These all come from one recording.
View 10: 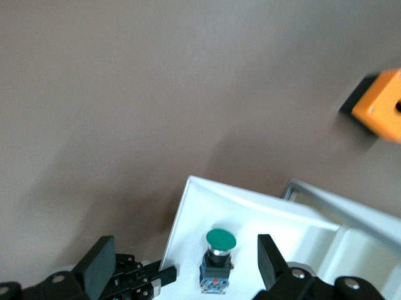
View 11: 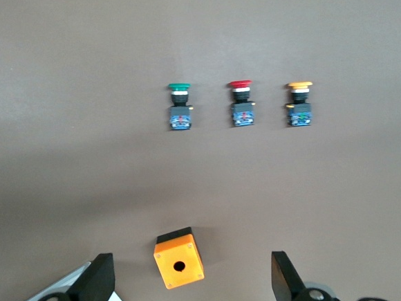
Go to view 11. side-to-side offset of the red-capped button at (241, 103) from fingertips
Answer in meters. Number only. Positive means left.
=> -0.066
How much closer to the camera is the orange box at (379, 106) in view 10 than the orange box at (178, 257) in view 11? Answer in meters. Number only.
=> 0.136
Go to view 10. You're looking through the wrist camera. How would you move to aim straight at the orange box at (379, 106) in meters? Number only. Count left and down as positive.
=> -0.261, -0.101
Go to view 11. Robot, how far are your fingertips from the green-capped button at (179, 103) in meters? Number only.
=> 0.336
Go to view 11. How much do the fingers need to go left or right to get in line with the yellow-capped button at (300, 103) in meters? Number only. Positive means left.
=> -0.175
